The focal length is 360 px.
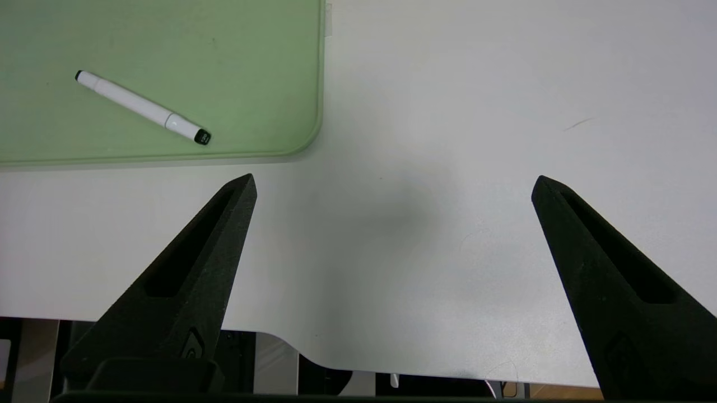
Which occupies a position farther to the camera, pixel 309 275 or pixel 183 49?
pixel 183 49

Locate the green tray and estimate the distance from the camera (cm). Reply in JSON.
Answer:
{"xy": [252, 55], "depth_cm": 32.5}

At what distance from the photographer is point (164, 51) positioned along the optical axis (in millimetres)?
341

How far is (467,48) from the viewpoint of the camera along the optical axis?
0.963ft

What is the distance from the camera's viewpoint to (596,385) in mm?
248

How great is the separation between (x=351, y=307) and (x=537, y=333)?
13.7 centimetres

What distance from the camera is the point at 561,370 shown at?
0.830 ft

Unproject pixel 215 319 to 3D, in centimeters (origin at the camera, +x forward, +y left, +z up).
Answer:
(8.8, 3.6, -2.8)

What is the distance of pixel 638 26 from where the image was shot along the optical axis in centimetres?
27.2

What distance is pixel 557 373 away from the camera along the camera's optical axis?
253mm

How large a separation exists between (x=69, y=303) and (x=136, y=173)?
133 mm

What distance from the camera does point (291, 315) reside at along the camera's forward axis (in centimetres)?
29.3

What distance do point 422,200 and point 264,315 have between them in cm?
15.9

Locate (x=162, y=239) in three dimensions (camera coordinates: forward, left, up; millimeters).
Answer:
(320, 176, -32)

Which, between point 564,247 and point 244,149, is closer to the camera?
point 564,247

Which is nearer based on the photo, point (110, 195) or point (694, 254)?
point (694, 254)

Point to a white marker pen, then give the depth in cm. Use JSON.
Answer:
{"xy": [139, 106], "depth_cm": 32.2}

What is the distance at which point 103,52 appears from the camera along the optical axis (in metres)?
0.353

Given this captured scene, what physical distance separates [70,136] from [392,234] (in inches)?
12.74
